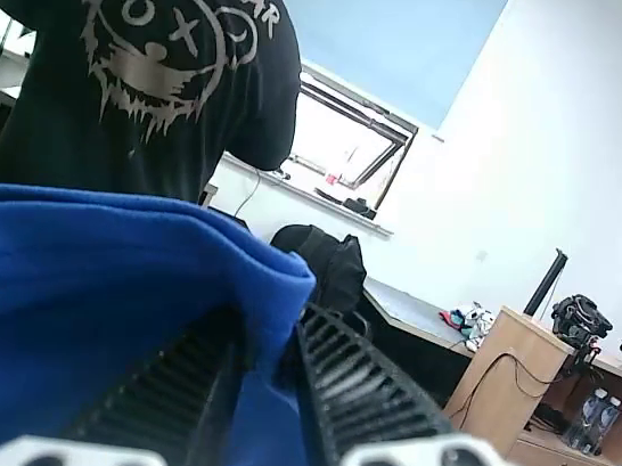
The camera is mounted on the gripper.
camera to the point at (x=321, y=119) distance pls About 230 cm.
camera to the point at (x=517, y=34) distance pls About 238 cm.
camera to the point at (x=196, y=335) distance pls About 11 cm.
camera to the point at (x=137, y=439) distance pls About 8 cm.
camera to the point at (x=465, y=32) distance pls About 232 cm.
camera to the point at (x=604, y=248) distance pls About 273 cm.
